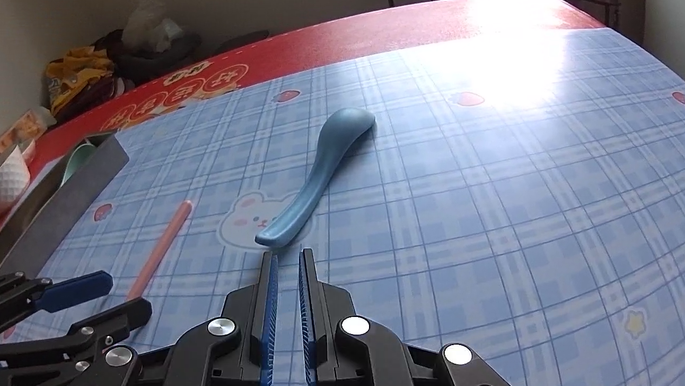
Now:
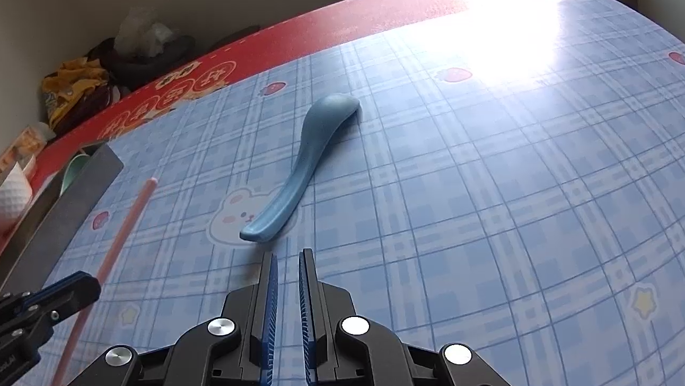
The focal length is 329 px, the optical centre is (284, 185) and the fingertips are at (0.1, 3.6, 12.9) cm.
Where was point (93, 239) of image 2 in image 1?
[93, 231]
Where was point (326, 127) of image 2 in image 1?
[342, 139]
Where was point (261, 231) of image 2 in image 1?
[276, 237]
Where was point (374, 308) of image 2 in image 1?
[386, 317]
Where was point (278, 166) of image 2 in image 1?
[292, 174]
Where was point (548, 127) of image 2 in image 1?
[554, 156]
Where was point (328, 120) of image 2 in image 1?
[345, 133]
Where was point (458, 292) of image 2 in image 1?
[466, 306]
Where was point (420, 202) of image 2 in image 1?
[432, 219]
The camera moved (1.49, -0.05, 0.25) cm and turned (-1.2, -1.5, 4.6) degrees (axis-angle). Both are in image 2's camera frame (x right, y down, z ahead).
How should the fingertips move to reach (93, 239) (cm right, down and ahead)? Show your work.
Match in image 1: (93, 231)
Lens distortion: too large to triangulate
Estimated depth ≈ 27.6 cm
Right of the camera ≈ -18.5 cm
Down from the camera ≈ 5.2 cm
Offset = (right, down, depth) - fingertips = (-18.5, 5.2, 27.6) - (0.1, 3.6, 12.9) = (-18.6, 1.6, 14.7) cm
Is that point where the fingertips would close? no
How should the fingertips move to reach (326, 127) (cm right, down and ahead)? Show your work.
Match in image 1: (342, 139)
Lens distortion: small
Corrected for the turn = (342, 139) rotated by (1.2, 1.5, -4.6) degrees = (347, 127)
Disparity in x = 347 - 326 = 21 px
Pixels from centre = 347 - 284 = 63 px
Depth = (focal length * move right - pixels from centre * move ahead) / disparity = (329 * 1.49 - 63 * 0.25) / 21 = (490.21 - 15.75) / 21 = 474.46 / 21 = 22.6 cm
Right of the camera = (x - centre x) * depth / focal length = (326 - 284) * 22.6 / 329 = 2.9 cm
Down from the camera = (y - centre y) * depth / focal length = (127 - 185) * 22.6 / 329 = -4.0 cm
Offset = (right, down, depth) - fingertips = (2.9, -4.0, 22.6) - (0.1, 3.6, 12.9) = (2.8, -7.6, 9.7) cm
Is that point where the fingertips would close? no
